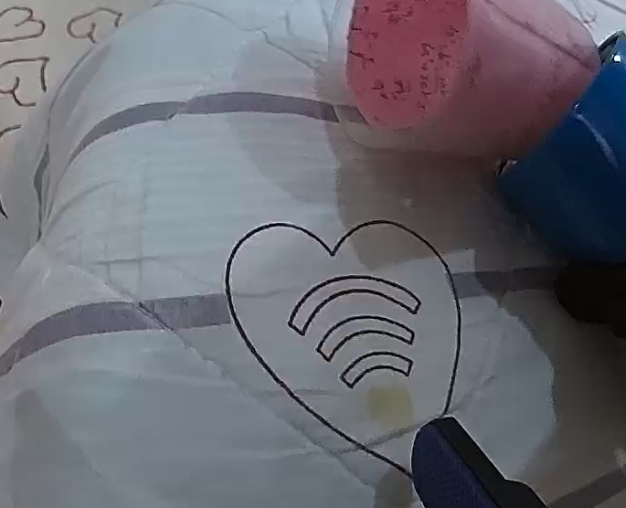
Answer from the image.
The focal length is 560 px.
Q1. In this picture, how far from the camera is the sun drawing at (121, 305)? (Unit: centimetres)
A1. The camera can't see the sun drawing from here.

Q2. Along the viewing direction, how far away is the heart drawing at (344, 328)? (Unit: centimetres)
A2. I'd estimate 13.4 cm.

